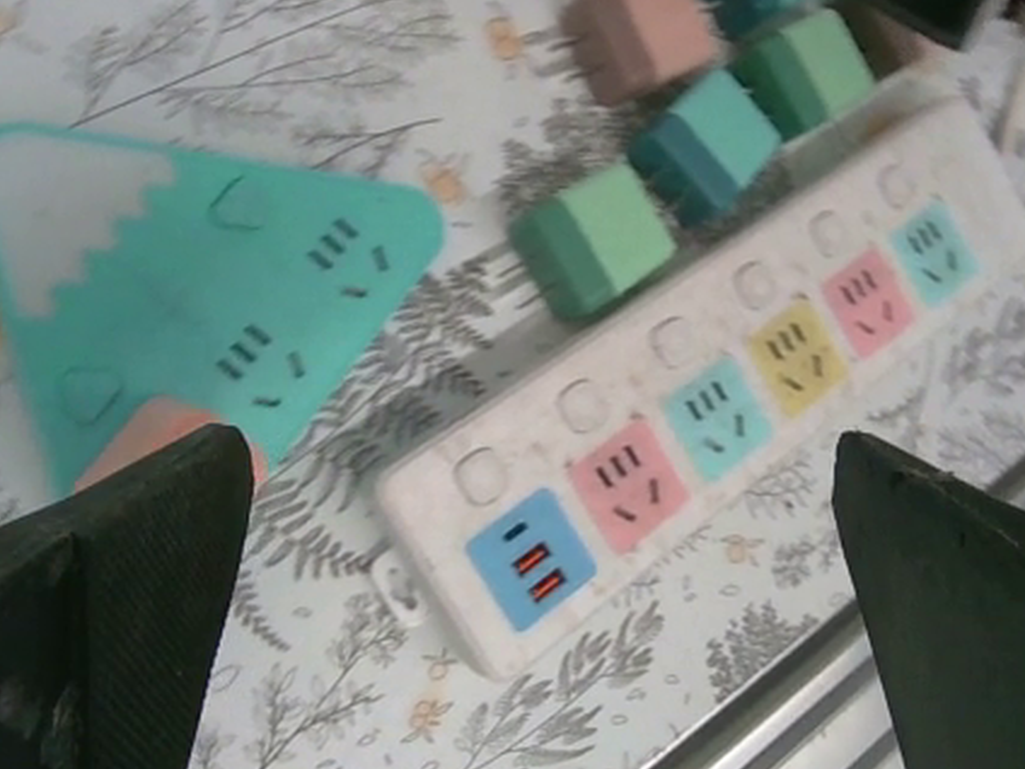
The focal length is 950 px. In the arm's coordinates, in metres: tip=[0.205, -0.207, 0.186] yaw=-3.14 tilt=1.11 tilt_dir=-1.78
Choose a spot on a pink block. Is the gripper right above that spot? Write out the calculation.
Pink block: pixel (158, 417)
Going straight down, the gripper lands at: (334, 481)
Offset right in the picture ≈ -0.056 m
Offset up in the picture ≈ 0.015 m
Picture right, in the arm's axes = (cos(yaw), sin(yaw)) = (cos(-3.14), sin(-3.14)) = (-1.000, -0.002)
Picture up, in the arm's axes = (-sin(yaw), cos(yaw)) = (0.002, -1.000)
Move = offset right × picture right + offset up × picture up = -0.056 × (-1.000, -0.002) + 0.015 × (0.002, -1.000) = (0.056, -0.015) m
Target = tip + move = (0.205, -0.207) + (0.056, -0.015) = (0.261, -0.222) m
Distance to move = √(0.056² + (-0.015)²) = 0.058 m
Lined up (within 0.02 m)? 0.058 ≥ 0.02, so no
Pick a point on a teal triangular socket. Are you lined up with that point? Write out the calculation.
Teal triangular socket: pixel (189, 303)
Going straight down, the gripper lands at: (334, 481)
Offset right in the picture ≈ -0.050 m
Offset up in the picture ≈ 0.047 m
Picture right, in the arm's axes = (cos(yaw), sin(yaw)) = (cos(-3.14), sin(-3.14)) = (-1.000, -0.002)
Picture up, in the arm's axes = (-sin(yaw), cos(yaw)) = (0.002, -1.000)
Move = offset right × picture right + offset up × picture up = -0.050 × (-1.000, -0.002) + 0.047 × (0.002, -1.000) = (0.050, -0.047) m
Target = tip + move = (0.205, -0.207) + (0.050, -0.047) = (0.255, -0.254) m
Distance to move = √(0.050² + (-0.047)²) = 0.069 m
Lined up (within 0.02 m)? 0.069 ≥ 0.02, so no
